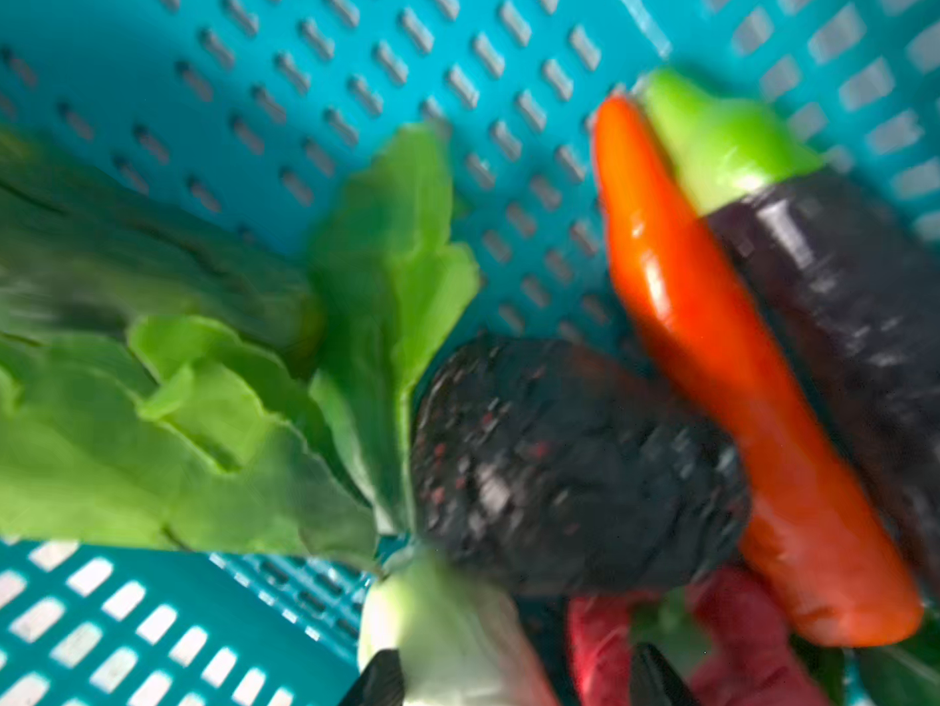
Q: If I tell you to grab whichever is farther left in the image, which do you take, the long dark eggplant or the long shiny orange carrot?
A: The long shiny orange carrot.
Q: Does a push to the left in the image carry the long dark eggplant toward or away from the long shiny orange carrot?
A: Toward.
